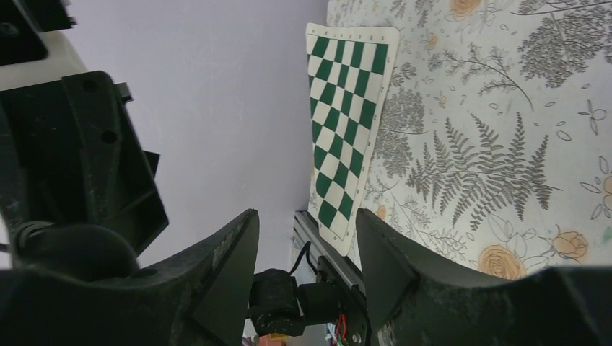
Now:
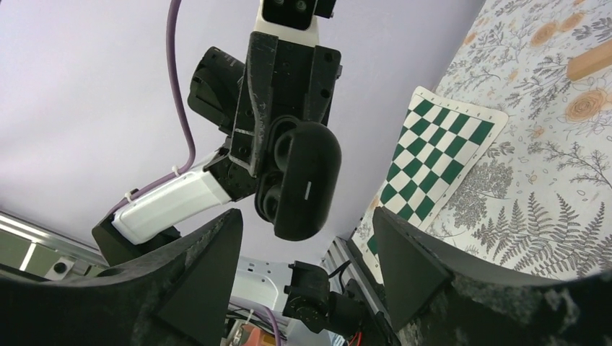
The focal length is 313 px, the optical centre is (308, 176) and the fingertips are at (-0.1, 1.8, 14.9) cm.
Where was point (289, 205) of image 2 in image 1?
out of view
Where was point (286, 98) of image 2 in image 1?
[69, 159]
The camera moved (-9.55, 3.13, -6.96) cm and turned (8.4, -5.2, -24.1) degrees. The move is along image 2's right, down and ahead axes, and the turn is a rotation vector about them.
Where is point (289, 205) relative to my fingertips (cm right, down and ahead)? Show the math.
In image 1: out of view, so can't triangulate
Depth by eye ~ 16.2 cm
Right of the camera = (x - centre x) * depth / focal length = (289 - 308) * 16.2 / 313 = -1.0 cm
Down from the camera = (y - centre y) * depth / focal length = (205 - 176) * 16.2 / 313 = 1.5 cm
Offset = (right, down, depth) - fingertips = (-1.0, 1.5, 16.2) - (-0.1, 1.8, 14.9) = (-0.9, -0.3, 1.3) cm
Would the fingertips close on that exact spot? maybe
